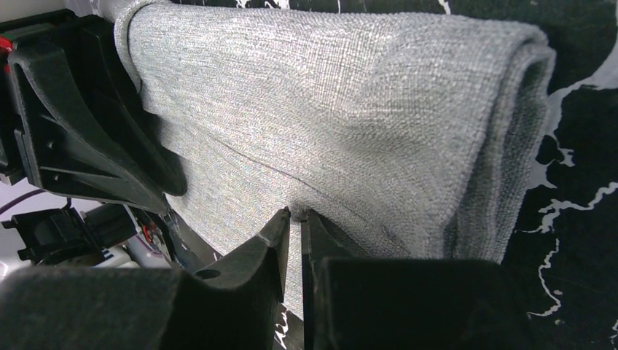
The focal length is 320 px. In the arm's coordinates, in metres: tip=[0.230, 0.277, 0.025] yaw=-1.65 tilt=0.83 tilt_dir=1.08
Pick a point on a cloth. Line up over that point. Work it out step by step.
Cloth: pixel (361, 117)
Going straight down, the gripper lands at: (301, 210)
Error right in the image ≈ 0.041 m
Error up in the image ≈ 0.063 m
Image right, in the arm's axes = (cos(yaw), sin(yaw)) = (cos(-1.65), sin(-1.65)) = (-0.079, -0.997)
Image up, in the arm's axes = (-sin(yaw), cos(yaw)) = (0.997, -0.079)
Move = error right * image right + error up * image up = 0.041 * (-0.079, -0.997) + 0.063 * (0.997, -0.079) = (0.060, -0.046) m
Target = tip + move = (0.230, 0.277) + (0.060, -0.046) = (0.290, 0.231) m
Distance to move = sqrt(0.060^2 + (-0.046)^2) = 0.076 m
Already lined up (within 0.02 m)? 0.076 >= 0.02, so no
